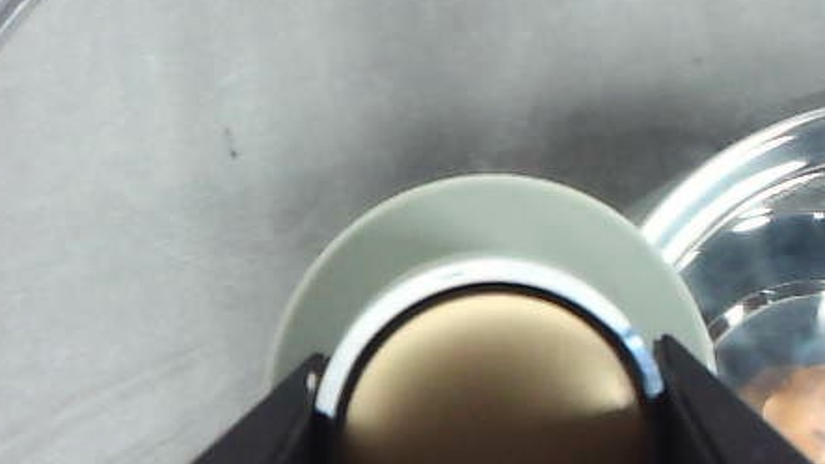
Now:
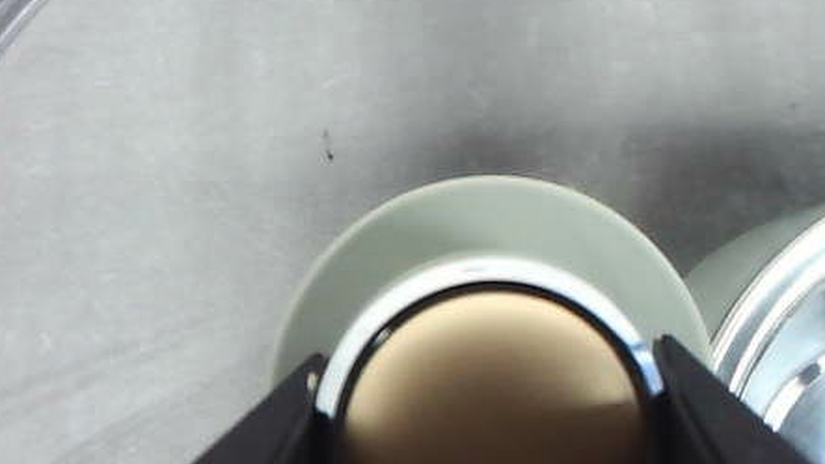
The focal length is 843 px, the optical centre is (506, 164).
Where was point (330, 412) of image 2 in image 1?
on the gripper
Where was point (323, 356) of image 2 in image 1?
on the gripper
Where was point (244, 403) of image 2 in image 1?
[167, 410]
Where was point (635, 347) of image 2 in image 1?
moved
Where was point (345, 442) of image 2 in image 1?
on the gripper
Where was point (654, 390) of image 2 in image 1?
on the gripper
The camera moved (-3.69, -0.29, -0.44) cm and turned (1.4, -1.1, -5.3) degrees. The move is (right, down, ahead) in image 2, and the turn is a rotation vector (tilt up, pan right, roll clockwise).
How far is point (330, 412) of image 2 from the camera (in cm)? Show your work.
Same point in image 1: it moves with the camera, so can't triangulate
Estimated depth ~ 10.7 cm
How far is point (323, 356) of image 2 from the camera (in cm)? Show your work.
Same point in image 1: it moves with the camera, so can't triangulate
Estimated depth ~ 11.9 cm
